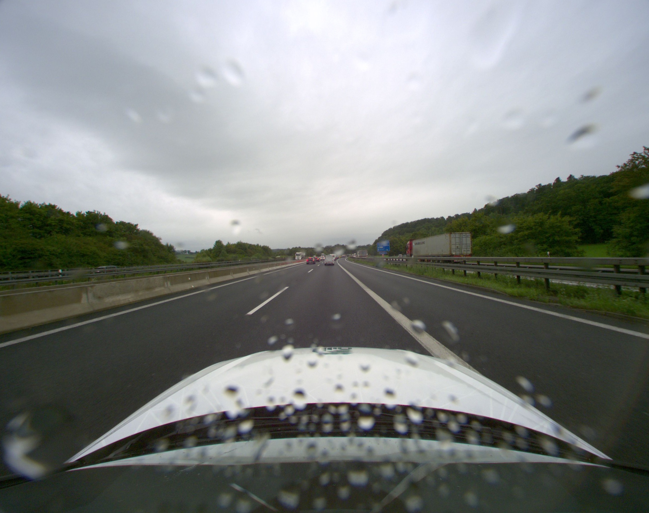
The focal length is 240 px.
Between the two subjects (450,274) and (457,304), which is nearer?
(457,304)

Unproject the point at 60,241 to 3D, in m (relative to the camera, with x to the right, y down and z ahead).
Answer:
(-46.27, -2.26, 41.90)

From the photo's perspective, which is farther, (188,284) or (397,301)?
(188,284)

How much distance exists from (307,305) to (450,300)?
4763 mm

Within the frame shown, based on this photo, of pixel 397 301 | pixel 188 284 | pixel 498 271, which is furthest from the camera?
pixel 188 284

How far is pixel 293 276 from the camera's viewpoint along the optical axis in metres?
19.5

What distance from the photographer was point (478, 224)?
42.6 metres

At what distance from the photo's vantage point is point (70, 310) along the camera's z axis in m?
6.65

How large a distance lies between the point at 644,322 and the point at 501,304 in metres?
2.63

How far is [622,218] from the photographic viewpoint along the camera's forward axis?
2053 centimetres

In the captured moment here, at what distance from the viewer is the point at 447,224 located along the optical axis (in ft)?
177

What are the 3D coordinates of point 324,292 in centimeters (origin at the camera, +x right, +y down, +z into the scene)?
(-18, 157, 1024)

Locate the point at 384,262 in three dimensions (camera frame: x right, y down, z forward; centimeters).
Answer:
(722, 100, 3171)

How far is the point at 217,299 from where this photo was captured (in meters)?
9.10

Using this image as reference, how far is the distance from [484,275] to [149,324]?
1493 cm

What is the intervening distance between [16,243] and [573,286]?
60016 mm

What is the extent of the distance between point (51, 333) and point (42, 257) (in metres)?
49.5

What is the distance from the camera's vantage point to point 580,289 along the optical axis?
835cm

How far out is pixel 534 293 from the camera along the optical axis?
8.21 metres

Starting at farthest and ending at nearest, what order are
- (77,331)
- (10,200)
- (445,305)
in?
1. (10,200)
2. (445,305)
3. (77,331)

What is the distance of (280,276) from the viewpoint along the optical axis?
764 inches

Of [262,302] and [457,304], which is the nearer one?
[457,304]

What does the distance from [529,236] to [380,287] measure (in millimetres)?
30807
